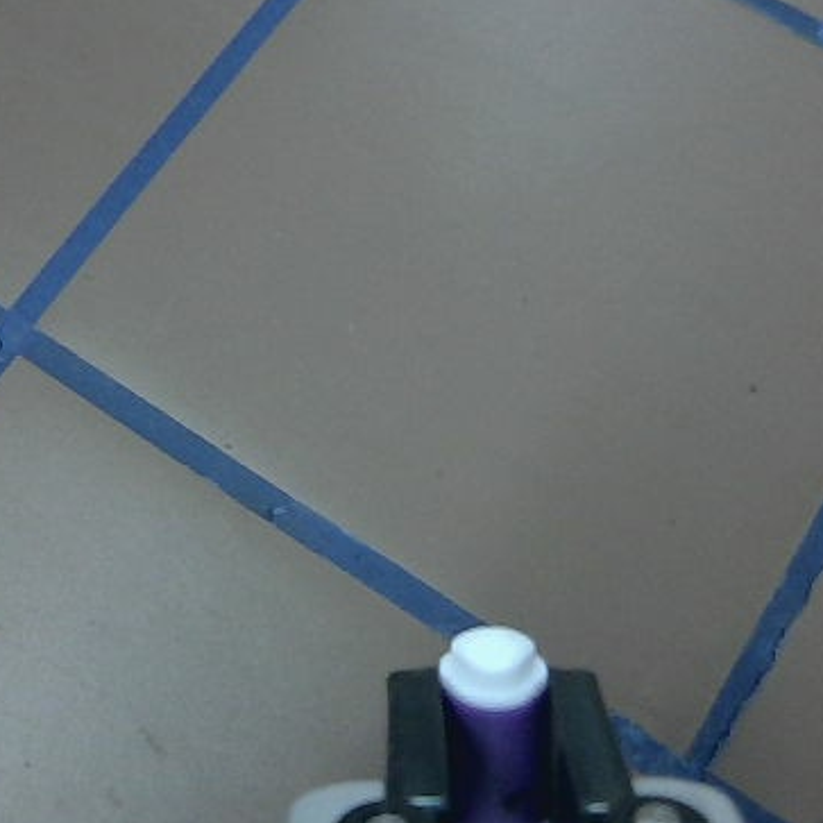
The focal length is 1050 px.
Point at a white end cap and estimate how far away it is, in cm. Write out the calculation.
Pixel: (490, 672)
Endpoints: (438, 667), (547, 667)
Size in pixels = 547 - 438 = 109 px
True size ≈ 1.5 cm
Depth = focal length × true size / size in pixels = 1050 × 1.5 / 109 = 14.4 cm
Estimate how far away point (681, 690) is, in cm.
29.7
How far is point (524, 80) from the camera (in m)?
0.361
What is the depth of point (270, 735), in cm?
29.5
